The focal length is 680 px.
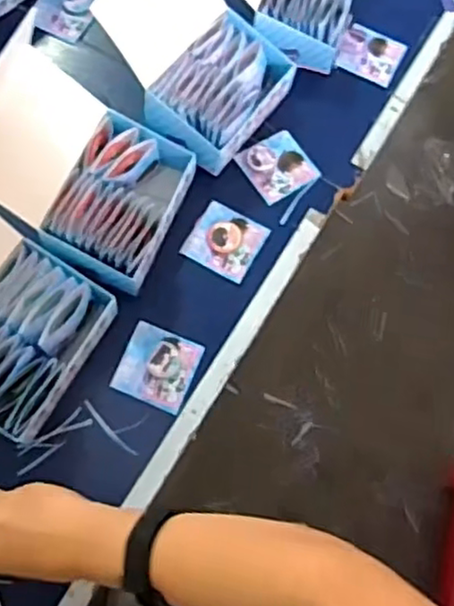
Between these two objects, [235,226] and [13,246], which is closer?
[13,246]

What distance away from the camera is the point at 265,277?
2.238ft

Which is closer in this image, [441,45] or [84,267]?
[84,267]

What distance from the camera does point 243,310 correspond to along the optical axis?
2.191 feet

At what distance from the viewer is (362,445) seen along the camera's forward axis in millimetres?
1411

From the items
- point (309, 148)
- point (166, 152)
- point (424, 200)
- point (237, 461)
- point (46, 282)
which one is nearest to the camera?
point (46, 282)

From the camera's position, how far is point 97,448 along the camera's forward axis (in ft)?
2.03

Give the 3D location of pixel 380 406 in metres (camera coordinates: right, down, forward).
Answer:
(0.311, 0.207, 1.443)

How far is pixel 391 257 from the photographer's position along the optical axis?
148.6 centimetres

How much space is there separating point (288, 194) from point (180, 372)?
221mm

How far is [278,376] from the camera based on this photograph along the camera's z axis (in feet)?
4.69

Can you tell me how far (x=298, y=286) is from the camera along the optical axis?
143.6 centimetres

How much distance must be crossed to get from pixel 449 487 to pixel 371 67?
93.4 cm

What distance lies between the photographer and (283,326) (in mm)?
1440

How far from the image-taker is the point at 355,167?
0.74 metres

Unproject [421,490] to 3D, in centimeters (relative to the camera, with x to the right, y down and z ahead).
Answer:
(37.9, 36.3, 140.6)

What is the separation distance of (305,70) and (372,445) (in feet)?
2.88

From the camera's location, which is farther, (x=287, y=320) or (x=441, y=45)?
(x=287, y=320)

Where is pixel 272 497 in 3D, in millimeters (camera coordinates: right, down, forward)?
(84, 362, 1336)

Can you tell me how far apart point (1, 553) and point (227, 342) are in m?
0.27

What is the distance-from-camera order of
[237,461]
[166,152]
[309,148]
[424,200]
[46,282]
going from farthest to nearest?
[424,200]
[237,461]
[309,148]
[166,152]
[46,282]

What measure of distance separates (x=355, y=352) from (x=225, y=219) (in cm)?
81.8

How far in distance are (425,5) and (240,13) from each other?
27.0cm
